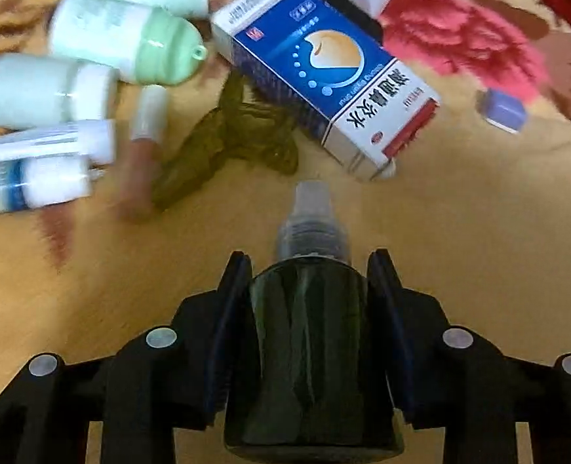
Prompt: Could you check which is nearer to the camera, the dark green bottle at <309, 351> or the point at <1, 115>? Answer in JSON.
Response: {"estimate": "dark green bottle at <309, 351>"}

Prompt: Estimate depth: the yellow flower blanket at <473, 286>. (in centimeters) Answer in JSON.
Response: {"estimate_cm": 15.4}

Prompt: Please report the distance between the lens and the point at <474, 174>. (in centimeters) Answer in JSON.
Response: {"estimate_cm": 21.1}

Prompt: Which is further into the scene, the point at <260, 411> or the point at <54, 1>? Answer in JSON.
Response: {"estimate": "point at <54, 1>"}

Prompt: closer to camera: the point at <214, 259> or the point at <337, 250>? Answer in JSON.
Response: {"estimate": "point at <337, 250>"}

